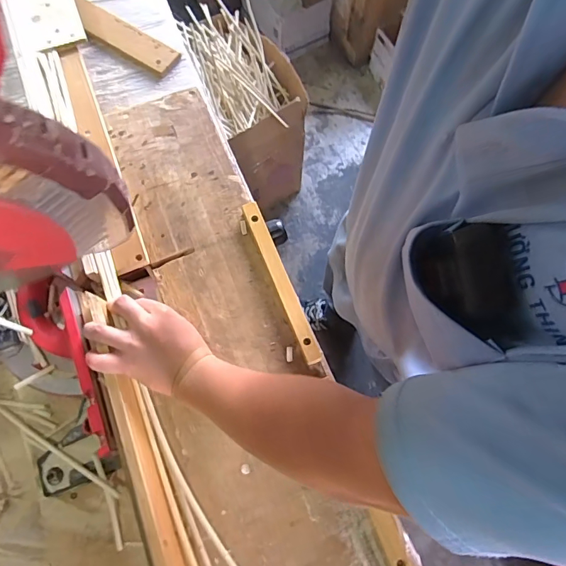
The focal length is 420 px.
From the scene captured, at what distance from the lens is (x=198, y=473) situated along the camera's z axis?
0.47 meters

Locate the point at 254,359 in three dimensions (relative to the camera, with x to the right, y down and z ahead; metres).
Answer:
(-0.035, 0.093, 0.511)

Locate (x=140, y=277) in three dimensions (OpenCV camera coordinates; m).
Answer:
(-0.195, -0.007, 0.575)

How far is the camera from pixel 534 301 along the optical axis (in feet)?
0.68

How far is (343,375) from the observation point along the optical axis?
4.304 feet

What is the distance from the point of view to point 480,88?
229 millimetres

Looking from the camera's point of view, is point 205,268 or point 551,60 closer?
point 551,60

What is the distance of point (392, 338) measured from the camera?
1.331 ft

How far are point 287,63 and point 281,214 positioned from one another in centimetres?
52.7

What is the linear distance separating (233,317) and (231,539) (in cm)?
24.3

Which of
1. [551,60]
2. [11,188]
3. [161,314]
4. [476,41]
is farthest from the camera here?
[161,314]

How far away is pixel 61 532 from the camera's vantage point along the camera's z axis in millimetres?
551

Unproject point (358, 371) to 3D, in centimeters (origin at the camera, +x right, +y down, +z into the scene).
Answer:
(23.7, 27.9, 131.5)

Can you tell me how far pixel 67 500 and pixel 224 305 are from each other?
0.32 metres

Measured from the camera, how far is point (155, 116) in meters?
0.62

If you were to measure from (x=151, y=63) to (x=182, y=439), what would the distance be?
691 millimetres

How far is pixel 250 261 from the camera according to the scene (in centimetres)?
55.0

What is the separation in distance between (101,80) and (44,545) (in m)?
0.76

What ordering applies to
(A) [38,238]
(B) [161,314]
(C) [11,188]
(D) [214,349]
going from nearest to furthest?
(C) [11,188] < (A) [38,238] < (B) [161,314] < (D) [214,349]

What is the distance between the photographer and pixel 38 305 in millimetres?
535

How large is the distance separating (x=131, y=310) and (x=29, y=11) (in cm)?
54.2

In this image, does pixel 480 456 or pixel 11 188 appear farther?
pixel 11 188

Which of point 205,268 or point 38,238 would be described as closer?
point 38,238
